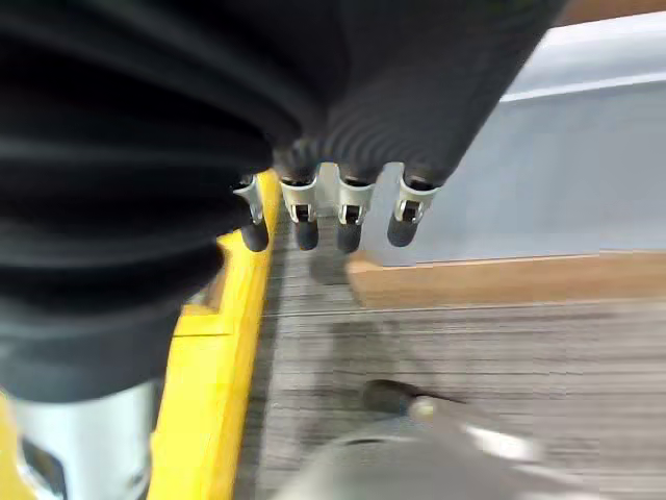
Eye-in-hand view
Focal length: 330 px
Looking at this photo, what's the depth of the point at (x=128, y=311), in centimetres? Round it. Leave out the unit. 6
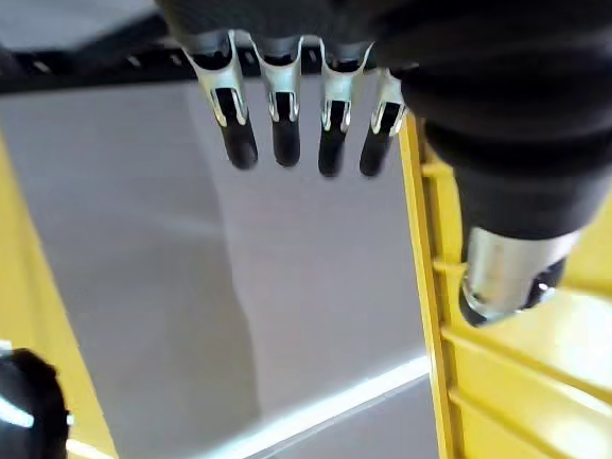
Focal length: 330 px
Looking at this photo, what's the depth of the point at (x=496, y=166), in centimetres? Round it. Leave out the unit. 7
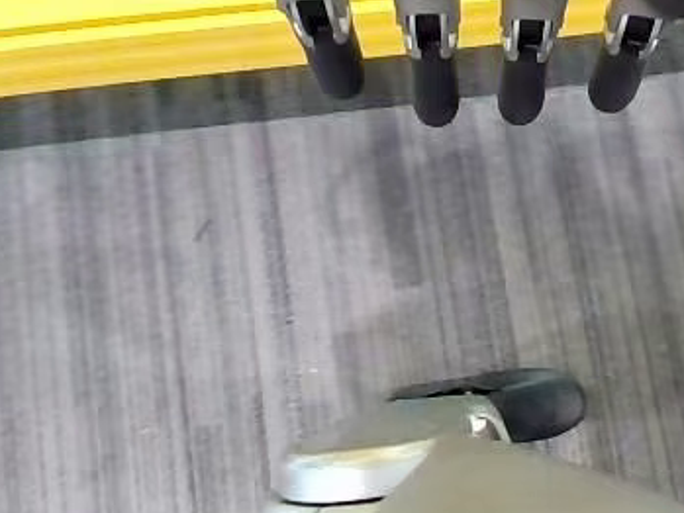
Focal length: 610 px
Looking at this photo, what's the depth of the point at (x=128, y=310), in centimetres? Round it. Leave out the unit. 62
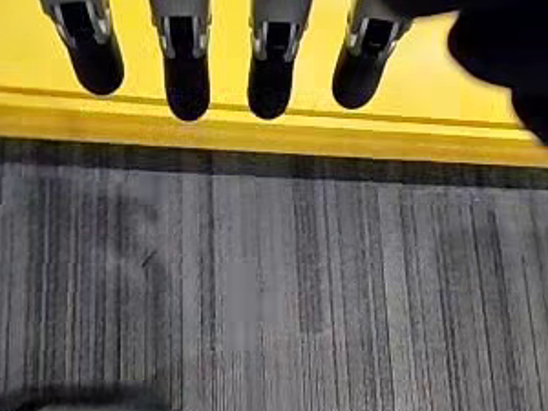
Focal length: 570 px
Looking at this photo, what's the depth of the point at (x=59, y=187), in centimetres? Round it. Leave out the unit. 60
